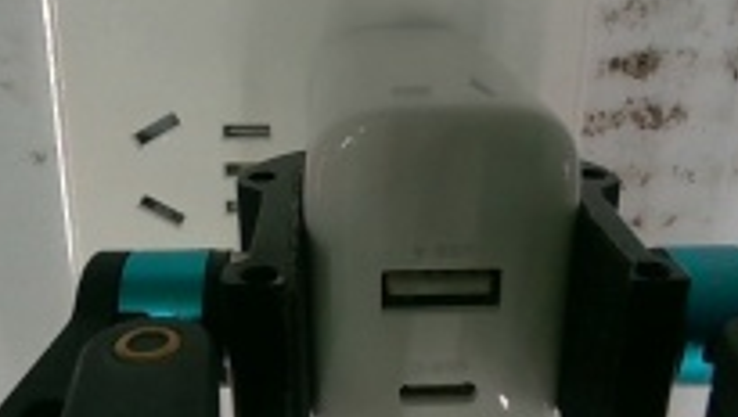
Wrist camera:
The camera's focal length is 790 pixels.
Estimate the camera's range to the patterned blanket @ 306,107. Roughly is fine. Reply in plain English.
I can't answer that: there isn't a patterned blanket in the photo.

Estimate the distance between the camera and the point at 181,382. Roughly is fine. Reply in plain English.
It's roughly 68 mm from the lens.

